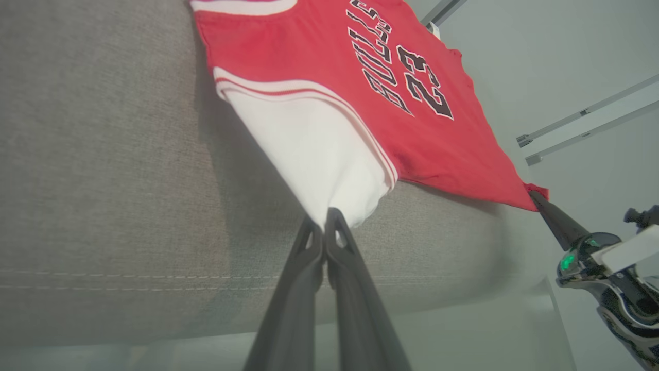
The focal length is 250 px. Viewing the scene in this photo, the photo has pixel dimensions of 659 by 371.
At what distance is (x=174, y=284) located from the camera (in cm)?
12.5

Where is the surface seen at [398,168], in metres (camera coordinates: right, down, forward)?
(0.061, -0.026, 0.225)

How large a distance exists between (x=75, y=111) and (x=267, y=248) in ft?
0.384

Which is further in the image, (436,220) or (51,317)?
(436,220)

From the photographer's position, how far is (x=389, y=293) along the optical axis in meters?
0.214

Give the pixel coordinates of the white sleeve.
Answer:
(318, 155)

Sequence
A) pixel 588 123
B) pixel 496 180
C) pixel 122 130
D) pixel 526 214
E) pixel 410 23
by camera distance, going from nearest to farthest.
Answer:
1. pixel 122 130
2. pixel 496 180
3. pixel 410 23
4. pixel 526 214
5. pixel 588 123

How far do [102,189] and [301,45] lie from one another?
0.160 m

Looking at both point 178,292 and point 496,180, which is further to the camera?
point 496,180

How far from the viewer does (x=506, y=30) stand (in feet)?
2.638

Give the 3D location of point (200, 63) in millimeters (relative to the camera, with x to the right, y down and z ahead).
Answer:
(-79, -82, 151)

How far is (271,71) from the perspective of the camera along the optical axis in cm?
15.9

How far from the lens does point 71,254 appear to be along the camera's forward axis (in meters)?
0.105

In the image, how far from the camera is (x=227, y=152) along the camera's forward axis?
0.496ft

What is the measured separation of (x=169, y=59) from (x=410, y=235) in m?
0.224

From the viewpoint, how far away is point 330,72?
20.2 centimetres

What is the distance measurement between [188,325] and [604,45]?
1433 millimetres

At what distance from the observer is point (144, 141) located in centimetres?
12.7
